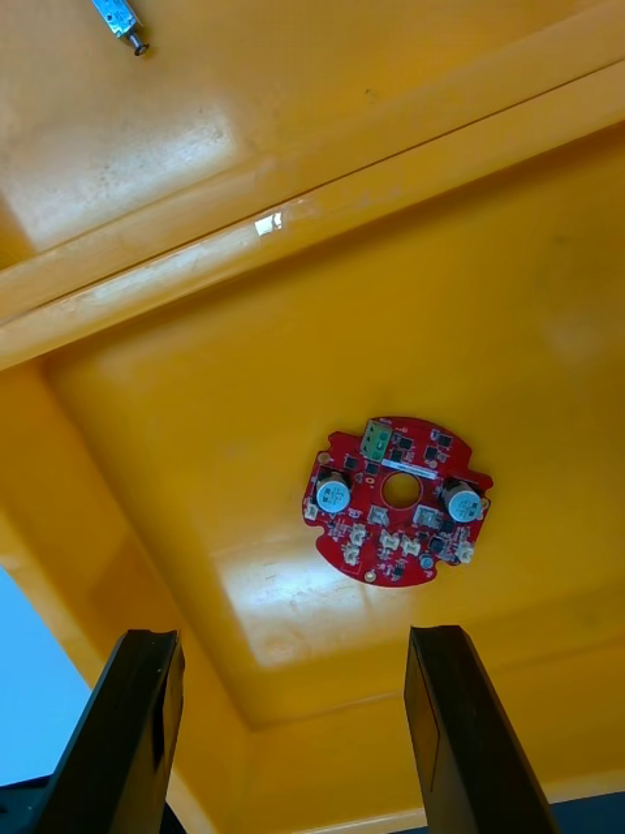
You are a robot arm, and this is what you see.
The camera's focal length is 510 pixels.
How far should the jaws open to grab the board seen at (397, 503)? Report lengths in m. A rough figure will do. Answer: 0.09 m
